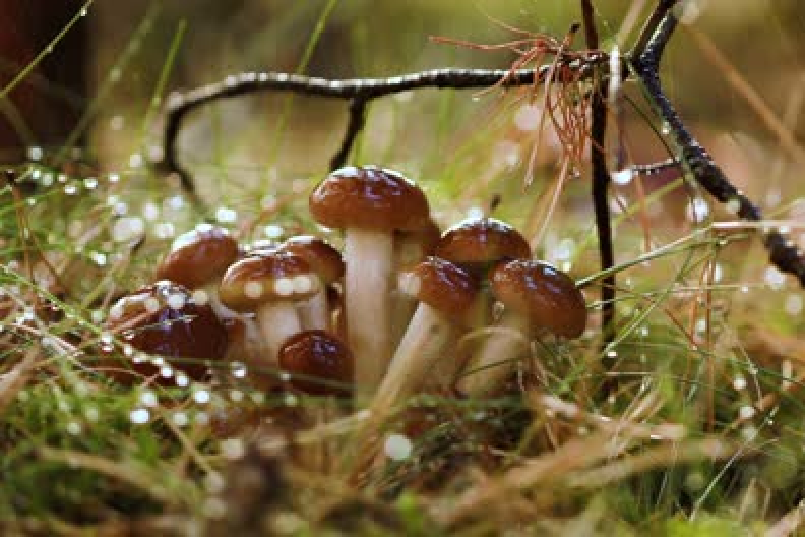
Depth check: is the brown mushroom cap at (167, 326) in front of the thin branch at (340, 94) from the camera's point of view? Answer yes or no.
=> yes
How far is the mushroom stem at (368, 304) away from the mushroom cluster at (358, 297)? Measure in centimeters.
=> about 0.3 cm
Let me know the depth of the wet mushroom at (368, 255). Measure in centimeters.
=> about 39.1 cm
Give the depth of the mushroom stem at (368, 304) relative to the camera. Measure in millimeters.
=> about 390 mm
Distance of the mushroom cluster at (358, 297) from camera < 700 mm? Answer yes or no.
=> yes
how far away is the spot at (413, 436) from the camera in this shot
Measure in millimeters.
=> about 353 mm
